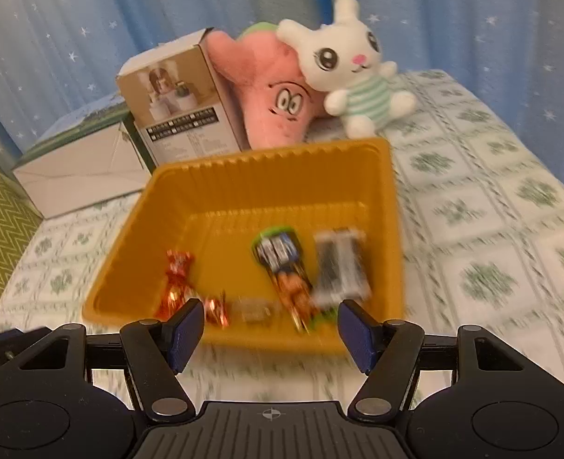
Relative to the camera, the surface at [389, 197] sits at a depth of 268 millimetres.
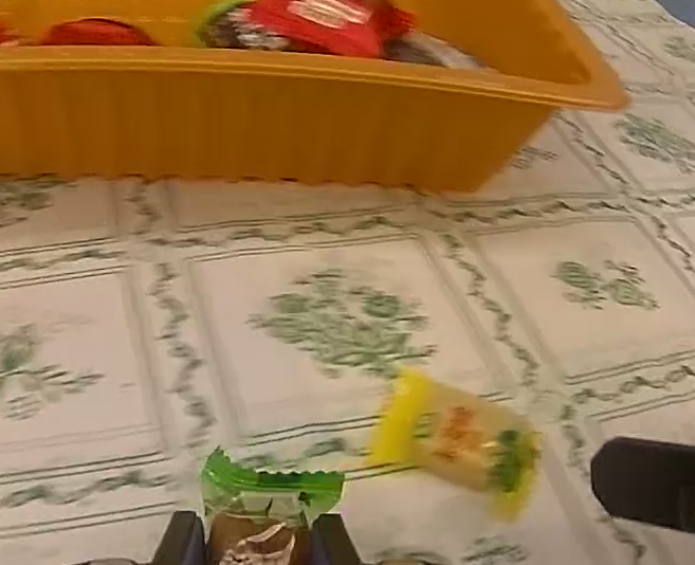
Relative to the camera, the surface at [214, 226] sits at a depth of 258 millimetres.
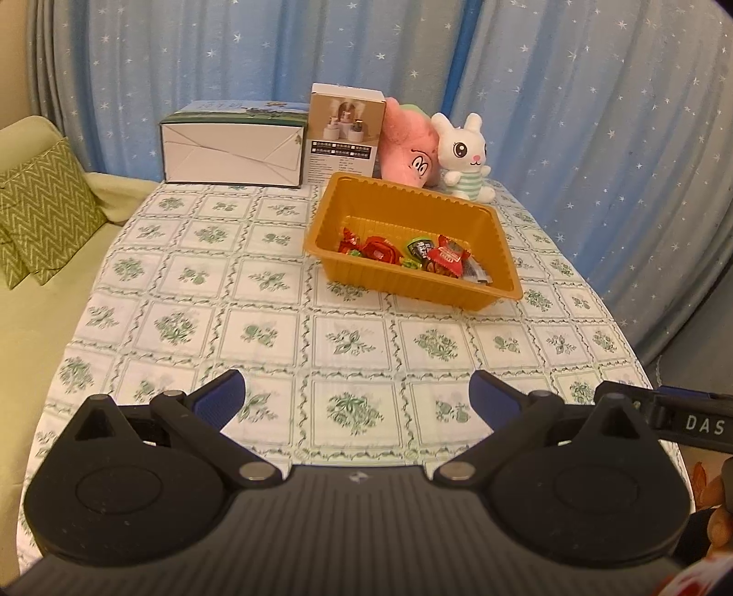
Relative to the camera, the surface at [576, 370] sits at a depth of 382 millimetres.
